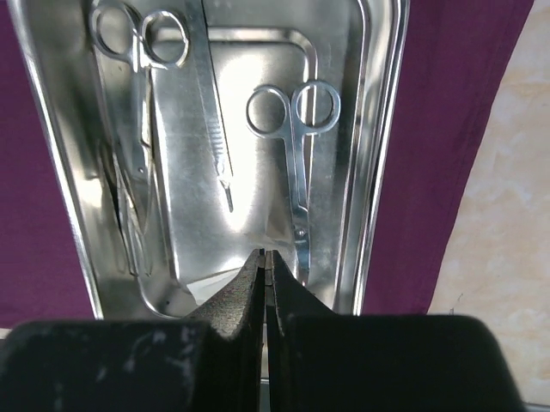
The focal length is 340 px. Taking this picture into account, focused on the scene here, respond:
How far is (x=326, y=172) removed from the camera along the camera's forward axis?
0.20 meters

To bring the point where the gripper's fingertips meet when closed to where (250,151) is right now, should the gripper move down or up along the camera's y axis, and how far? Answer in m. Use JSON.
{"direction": "up", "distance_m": 0.054}

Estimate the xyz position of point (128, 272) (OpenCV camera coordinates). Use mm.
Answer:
(-103, 45, 236)

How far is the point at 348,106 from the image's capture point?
184mm

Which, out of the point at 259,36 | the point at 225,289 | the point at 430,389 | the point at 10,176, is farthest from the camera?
the point at 10,176

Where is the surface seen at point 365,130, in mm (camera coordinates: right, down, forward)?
(50, -43, 185)

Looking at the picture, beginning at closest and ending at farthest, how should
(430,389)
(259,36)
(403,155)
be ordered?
1. (430,389)
2. (259,36)
3. (403,155)

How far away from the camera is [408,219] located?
20.9 centimetres

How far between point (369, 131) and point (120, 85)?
0.463 feet

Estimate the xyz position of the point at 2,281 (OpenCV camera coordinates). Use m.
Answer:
(-0.209, 0.055, 0.255)

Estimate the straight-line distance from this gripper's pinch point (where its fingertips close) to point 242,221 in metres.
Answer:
0.07

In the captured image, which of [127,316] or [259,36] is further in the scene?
[127,316]

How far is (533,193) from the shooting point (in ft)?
0.66

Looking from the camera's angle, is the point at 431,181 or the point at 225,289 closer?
the point at 225,289

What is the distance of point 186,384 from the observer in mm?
30

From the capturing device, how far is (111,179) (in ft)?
0.69

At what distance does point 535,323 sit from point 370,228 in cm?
17.5

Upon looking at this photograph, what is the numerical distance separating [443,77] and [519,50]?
40 millimetres

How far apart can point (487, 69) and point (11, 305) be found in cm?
36.5

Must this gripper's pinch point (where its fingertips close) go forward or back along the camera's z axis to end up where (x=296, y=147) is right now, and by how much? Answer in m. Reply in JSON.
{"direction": "forward", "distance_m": 0.046}

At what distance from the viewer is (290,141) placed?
0.636 ft

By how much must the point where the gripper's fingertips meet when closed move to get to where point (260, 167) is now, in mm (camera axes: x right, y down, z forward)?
(-5, -45, 53)

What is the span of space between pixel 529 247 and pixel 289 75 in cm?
19.0

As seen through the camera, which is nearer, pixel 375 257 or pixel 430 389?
pixel 430 389

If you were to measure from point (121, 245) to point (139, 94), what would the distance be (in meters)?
0.10

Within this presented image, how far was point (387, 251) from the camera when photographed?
0.723 ft

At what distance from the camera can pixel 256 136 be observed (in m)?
0.20
